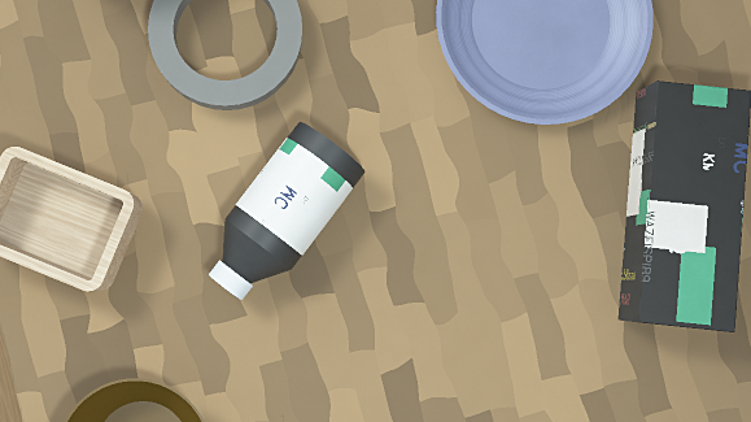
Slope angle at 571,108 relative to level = 30°
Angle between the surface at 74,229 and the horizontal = 0°
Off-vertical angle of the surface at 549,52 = 90°
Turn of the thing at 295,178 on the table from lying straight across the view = 53°
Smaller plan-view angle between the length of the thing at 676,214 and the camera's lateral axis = 84°
